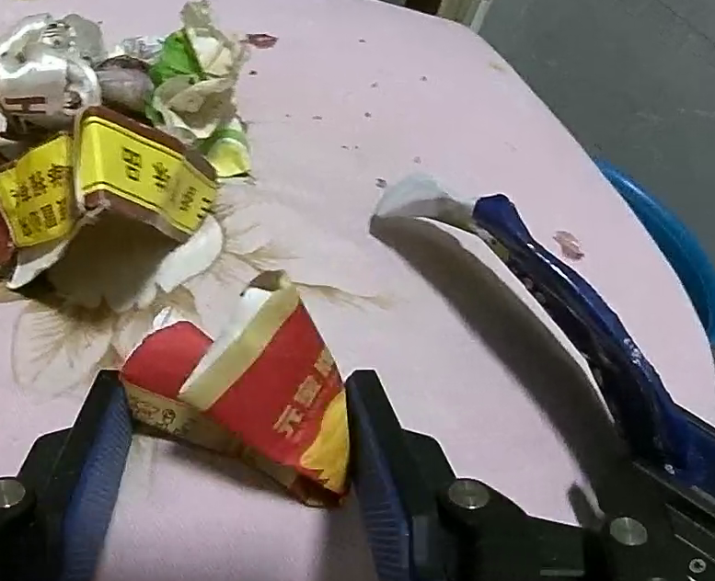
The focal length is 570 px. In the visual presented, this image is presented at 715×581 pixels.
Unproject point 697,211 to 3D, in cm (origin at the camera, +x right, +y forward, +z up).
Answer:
(52.2, 73.5, 10.1)

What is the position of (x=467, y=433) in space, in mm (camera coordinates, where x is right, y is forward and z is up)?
(30, 145, -38)

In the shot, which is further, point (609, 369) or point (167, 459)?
point (609, 369)

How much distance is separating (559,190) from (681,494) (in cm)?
15.9

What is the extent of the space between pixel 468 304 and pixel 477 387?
2.9 cm

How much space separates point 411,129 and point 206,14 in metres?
0.112

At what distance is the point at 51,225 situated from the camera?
4.37 inches

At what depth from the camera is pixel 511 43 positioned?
96.8 cm

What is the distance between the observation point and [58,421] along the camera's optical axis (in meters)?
0.106

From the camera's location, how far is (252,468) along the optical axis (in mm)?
117

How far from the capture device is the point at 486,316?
17.4cm

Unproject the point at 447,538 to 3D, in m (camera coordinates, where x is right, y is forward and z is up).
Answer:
(0.015, 0.077, -0.036)

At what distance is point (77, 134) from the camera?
0.095 m

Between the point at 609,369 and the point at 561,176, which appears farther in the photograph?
the point at 561,176

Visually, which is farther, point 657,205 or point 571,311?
point 657,205

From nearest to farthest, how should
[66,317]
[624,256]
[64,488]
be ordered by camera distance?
[64,488] → [66,317] → [624,256]

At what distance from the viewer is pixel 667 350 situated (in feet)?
0.680

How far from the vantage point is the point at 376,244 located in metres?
0.175

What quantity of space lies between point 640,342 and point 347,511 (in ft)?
0.463

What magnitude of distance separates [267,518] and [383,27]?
0.929ft

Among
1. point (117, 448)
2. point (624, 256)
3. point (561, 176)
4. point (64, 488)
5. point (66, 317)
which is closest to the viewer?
point (64, 488)

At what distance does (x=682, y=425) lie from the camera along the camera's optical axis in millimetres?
128

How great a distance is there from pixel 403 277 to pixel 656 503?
0.328 ft
